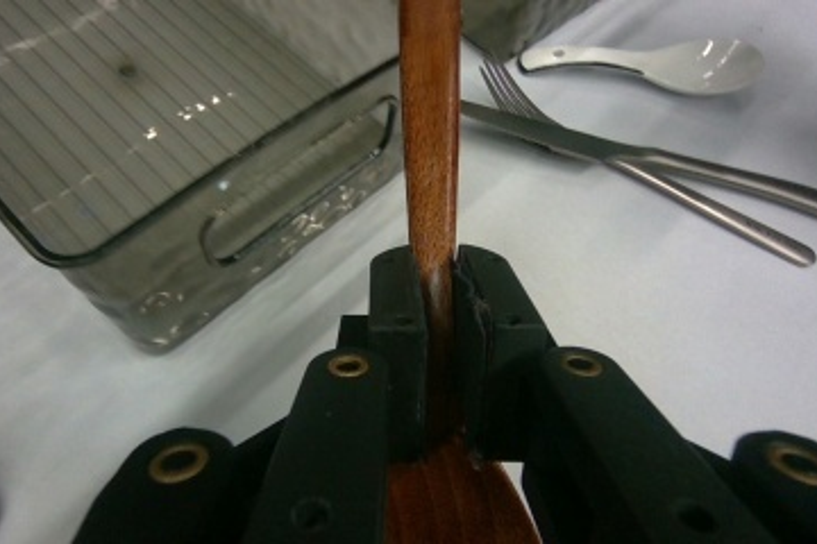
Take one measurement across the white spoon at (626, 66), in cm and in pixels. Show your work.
Actual size ≈ 14.0 cm
Endpoints: (520, 66), (761, 66)
Size in pixels = 761 − 520 = 241 px
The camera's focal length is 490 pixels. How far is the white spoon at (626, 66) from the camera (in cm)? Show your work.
Depth = focal length × actual size / size in pixels = 490 × 14.0 / 241 = 28.5 cm
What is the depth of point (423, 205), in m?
0.097
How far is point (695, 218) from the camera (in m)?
0.247
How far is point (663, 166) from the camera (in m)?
0.249
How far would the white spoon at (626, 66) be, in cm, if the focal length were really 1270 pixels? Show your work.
Depth = focal length × actual size / size in pixels = 1270 × 14.0 / 241 = 73.8 cm
